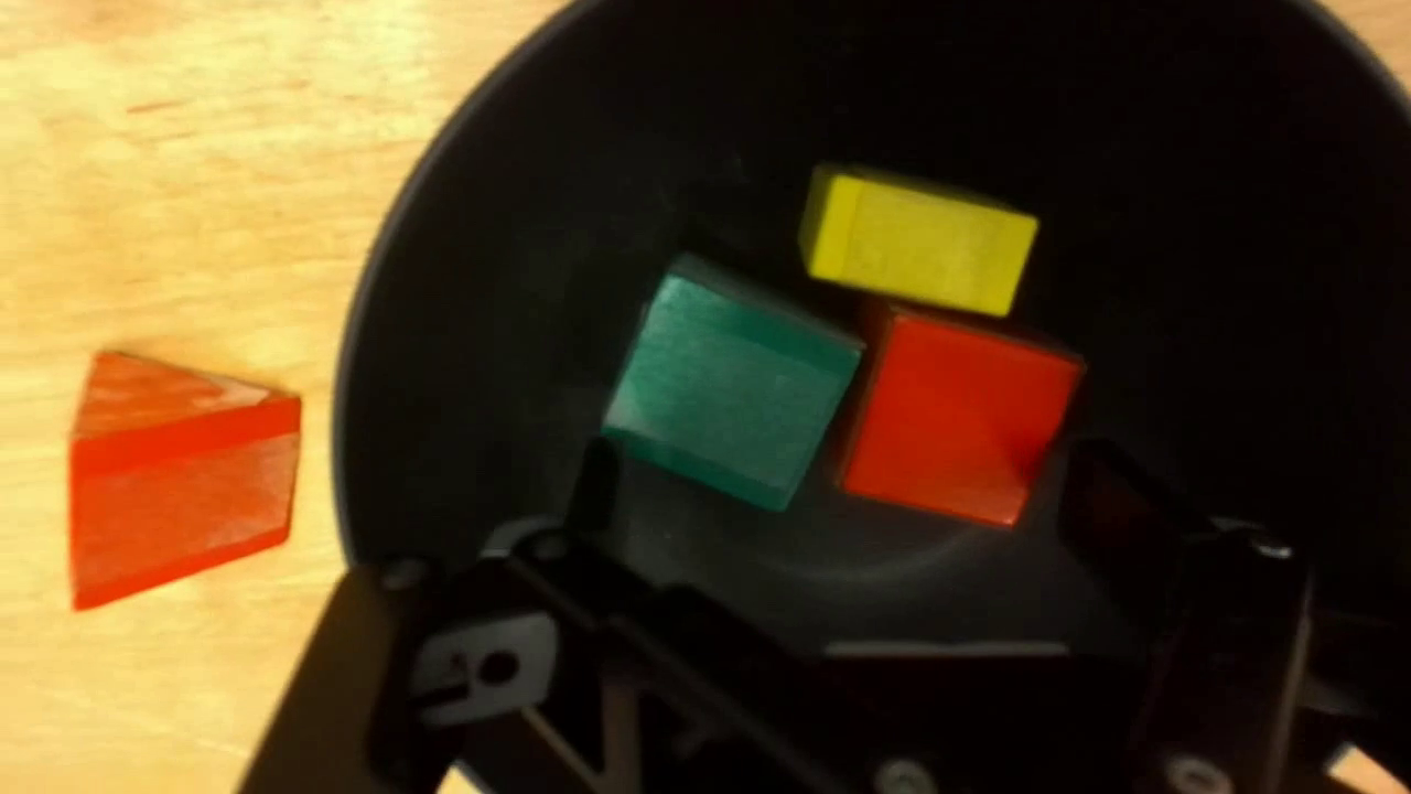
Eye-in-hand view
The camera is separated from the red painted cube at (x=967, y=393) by 15.0 cm.
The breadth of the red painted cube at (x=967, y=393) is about 3.8 cm.
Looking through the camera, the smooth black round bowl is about 12.7 cm away.
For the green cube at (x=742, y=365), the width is 4.0 cm.
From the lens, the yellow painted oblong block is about 14.1 cm away.
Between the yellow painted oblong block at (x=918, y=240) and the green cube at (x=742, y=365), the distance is 3.8 cm.
